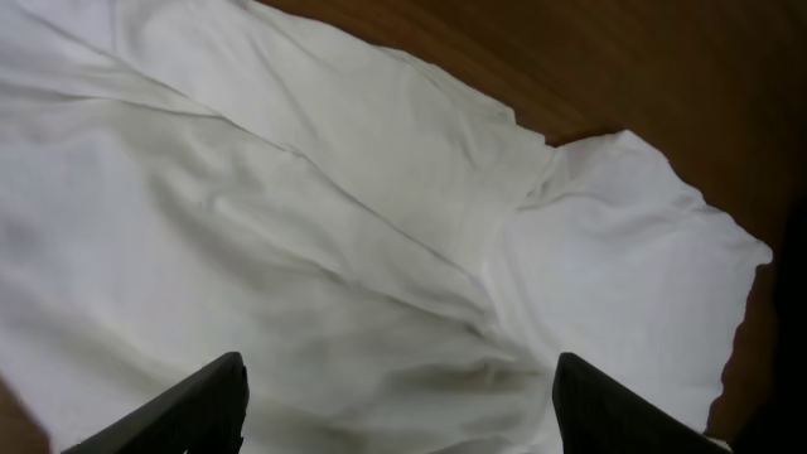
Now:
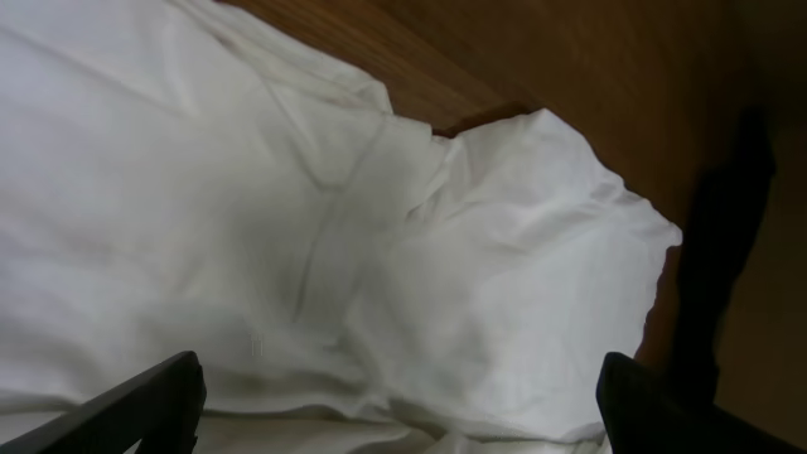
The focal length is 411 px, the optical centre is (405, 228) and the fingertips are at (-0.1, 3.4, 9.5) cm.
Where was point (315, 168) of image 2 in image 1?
[473, 155]
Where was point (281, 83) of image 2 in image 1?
[457, 106]
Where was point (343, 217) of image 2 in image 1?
[488, 188]
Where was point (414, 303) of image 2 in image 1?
[526, 264]
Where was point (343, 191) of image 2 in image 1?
[488, 172]
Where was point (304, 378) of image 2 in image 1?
[454, 297]
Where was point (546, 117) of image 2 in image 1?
[628, 136]
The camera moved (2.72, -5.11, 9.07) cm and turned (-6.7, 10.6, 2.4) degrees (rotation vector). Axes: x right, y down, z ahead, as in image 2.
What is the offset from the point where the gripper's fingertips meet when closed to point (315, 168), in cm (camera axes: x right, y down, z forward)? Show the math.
Match in image 1: (473, 155)
Lens distortion: small
With the camera's turn undone = (473, 155) rotated by (6.7, -10.6, -2.4) degrees = (393, 104)
Parallax in x = 393 - 315 = 78 px
Pixels from centre = 393 - 405 = -12 px
Depth = (focal length * move right - pixels from centre * move ahead) / parallax = (411 * 2.72 - (-12) * 9.07) / 78 = (1117.92 - (-108.84)) / 78 = 1226.76 / 78 = 15.7 cm
Right of the camera = (x - centre x) * depth / focal length = (315 - 405) * 15.7 / 411 = -3.4 cm
Down from the camera = (y - centre y) * depth / focal length = (168 - 228) * 15.7 / 411 = -2.3 cm
From the fingertips = (right, down, depth) - fingertips = (-3.4, -2.3, 15.7) - (-0.1, 3.4, 9.5) = (-3.3, -5.7, 6.2) cm
Between the fingers? no
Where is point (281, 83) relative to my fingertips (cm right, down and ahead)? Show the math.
Match in image 1: (457, 106)
Lens distortion: small
With the camera's turn undone = (457, 106) rotated by (6.7, -10.6, -2.4) degrees = (375, 52)
Parallax in x = 375 - 281 = 94 px
Pixels from centre = 375 - 405 = -30 px
Depth = (focal length * move right - pixels from centre * move ahead) / parallax = (411 * 2.72 - (-30) * 9.07) / 94 = (1117.92 - (-272.1)) / 94 = 1390.02 / 94 = 14.8 cm
Right of the camera = (x - centre x) * depth / focal length = (281 - 405) * 14.8 / 411 = -4.5 cm
Down from the camera = (y - centre y) * depth / focal length = (83 - 228) * 14.8 / 411 = -5.2 cm
From the fingertips = (right, down, depth) - fingertips = (-4.5, -5.2, 14.8) - (-0.1, 3.4, 9.5) = (-4.4, -8.6, 5.3) cm
Between the fingers? no
